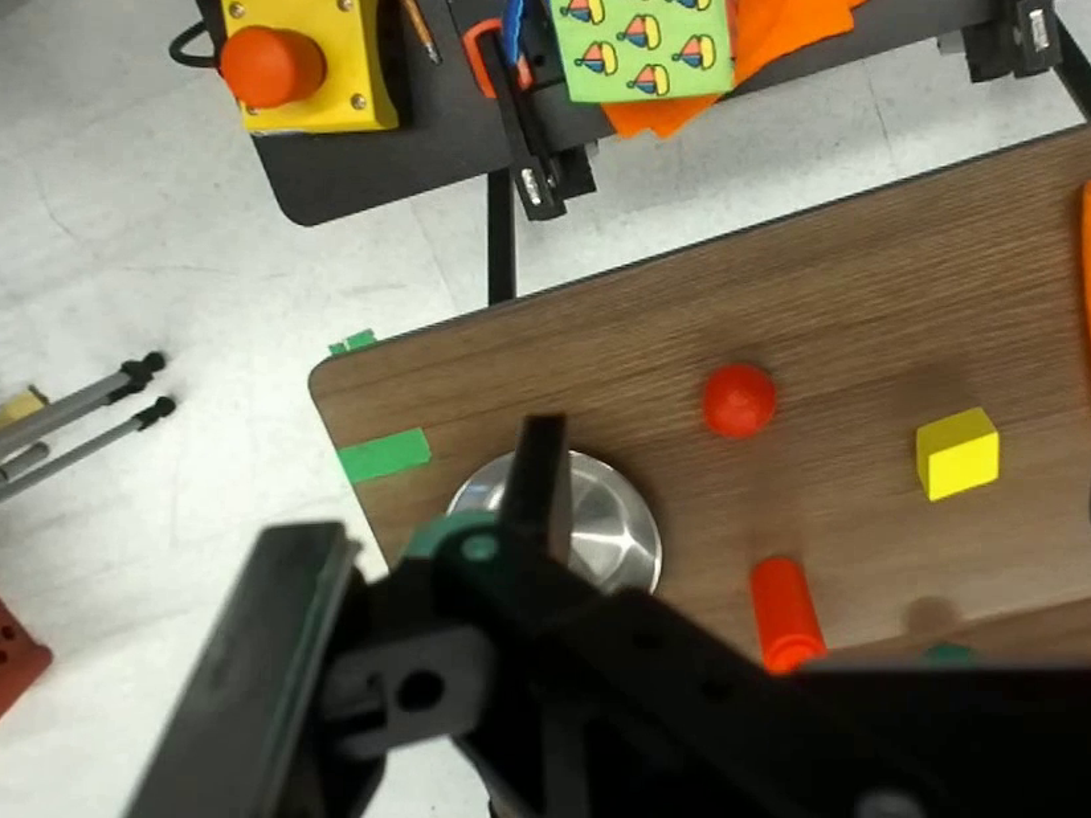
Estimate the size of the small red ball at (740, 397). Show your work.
Physical size ~ 4.2 cm
Opposite edges: (740, 364), (740, 437)
Size in pixels = 437 - 364 = 73 px
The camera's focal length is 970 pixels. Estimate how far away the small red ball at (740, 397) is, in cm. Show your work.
Depth = focal length * physical size / size in pixels = 970 * 4.2 / 73 = 55.8 cm
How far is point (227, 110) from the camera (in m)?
1.260
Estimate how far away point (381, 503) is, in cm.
63.3
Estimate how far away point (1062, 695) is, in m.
0.093
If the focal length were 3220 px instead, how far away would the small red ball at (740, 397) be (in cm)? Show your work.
Depth = focal length * physical size / size in pixels = 3220 * 4.2 / 73 = 185.3 cm
